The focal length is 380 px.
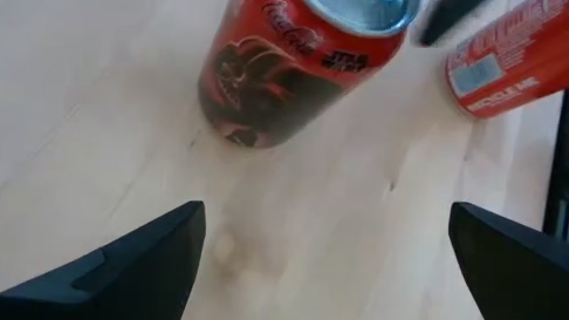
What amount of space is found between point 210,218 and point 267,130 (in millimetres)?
60

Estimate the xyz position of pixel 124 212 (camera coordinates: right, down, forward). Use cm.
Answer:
(-7.9, 2.6, 19.0)

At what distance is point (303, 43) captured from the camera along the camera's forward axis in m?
0.124

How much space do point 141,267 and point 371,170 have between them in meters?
0.199

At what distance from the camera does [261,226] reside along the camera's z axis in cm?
21.5

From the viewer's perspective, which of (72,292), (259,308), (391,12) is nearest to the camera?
(72,292)

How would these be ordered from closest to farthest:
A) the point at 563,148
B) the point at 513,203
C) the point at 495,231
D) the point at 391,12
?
the point at 495,231
the point at 391,12
the point at 513,203
the point at 563,148

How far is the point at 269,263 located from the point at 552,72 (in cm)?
20.6

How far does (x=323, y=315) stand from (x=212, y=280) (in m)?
0.067

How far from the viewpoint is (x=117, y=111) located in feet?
0.656

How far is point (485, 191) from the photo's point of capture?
0.287 meters

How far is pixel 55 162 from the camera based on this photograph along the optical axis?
184mm

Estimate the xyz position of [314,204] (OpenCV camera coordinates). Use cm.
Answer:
(1.8, 2.7, 23.0)

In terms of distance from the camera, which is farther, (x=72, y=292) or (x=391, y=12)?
(x=391, y=12)

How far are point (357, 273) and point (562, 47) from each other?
0.589ft

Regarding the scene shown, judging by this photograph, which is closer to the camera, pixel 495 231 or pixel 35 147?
pixel 495 231

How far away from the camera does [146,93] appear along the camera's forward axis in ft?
0.683

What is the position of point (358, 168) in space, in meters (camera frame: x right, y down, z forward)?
(0.049, 0.005, 0.248)

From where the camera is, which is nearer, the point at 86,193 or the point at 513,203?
the point at 86,193

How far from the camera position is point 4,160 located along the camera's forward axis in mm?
176

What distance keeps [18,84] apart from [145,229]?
150mm

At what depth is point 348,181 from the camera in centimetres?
24.3

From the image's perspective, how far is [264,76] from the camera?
146 millimetres
